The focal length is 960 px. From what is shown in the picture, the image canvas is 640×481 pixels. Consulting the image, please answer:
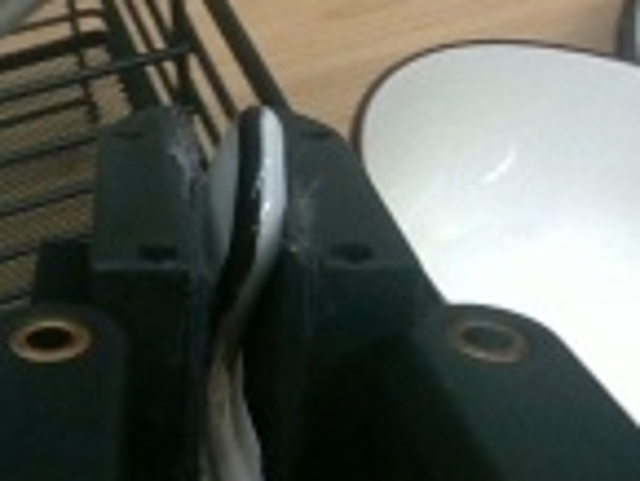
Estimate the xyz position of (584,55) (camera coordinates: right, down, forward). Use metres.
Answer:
(0.053, -0.039, 0.209)

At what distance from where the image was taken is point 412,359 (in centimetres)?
7.5

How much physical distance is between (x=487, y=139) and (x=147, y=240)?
0.133 m

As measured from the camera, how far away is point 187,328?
8.0 centimetres

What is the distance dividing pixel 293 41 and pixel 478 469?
0.909ft

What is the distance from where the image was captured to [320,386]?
0.269 feet

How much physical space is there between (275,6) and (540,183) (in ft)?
0.518

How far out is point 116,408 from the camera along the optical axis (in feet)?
0.212

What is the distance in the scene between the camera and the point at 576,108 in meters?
0.209

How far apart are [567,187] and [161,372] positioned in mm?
148

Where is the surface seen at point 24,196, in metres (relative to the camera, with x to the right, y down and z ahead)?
(-0.089, -0.013, 0.278)

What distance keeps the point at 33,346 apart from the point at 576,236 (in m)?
0.161

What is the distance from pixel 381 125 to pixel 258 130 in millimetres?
79

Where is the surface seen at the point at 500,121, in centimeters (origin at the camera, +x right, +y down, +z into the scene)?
(3.5, -2.5, 20.5)

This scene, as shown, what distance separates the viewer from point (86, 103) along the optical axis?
11.86 inches

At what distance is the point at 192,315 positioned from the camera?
80mm

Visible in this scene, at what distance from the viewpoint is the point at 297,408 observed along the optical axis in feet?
0.273

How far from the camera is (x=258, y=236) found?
0.301ft
